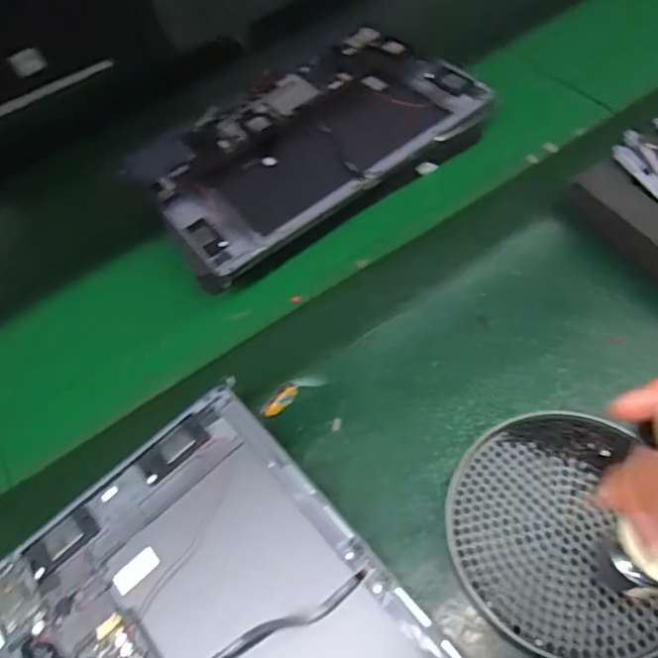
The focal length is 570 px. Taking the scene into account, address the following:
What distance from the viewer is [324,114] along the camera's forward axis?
45.4cm

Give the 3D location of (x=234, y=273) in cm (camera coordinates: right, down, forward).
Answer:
(-6.3, -3.7, 37.4)

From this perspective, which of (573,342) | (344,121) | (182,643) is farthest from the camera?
(344,121)

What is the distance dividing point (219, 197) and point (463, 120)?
19.0cm

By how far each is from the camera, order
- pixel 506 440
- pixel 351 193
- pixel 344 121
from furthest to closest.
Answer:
pixel 344 121
pixel 351 193
pixel 506 440

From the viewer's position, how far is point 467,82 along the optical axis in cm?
43.9

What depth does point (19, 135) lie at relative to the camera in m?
0.550

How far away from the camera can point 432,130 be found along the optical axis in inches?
16.48

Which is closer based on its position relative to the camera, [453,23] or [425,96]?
[425,96]

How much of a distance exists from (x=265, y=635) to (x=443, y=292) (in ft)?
0.734

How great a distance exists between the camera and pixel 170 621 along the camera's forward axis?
0.268 metres

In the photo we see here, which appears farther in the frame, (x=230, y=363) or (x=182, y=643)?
(x=230, y=363)

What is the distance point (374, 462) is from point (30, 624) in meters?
0.188

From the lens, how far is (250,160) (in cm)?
44.1

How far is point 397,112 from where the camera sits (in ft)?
1.440

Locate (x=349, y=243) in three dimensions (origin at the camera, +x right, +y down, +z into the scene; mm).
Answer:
(15, -62, 406)

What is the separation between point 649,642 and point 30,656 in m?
0.283

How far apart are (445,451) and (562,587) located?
0.280 ft

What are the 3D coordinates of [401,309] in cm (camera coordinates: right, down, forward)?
(4.7, -1.3, 36.6)

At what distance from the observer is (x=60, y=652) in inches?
10.43

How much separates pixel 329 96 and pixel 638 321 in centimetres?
29.2

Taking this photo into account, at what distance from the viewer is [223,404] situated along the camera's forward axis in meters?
0.317

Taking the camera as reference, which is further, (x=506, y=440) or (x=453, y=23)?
(x=453, y=23)
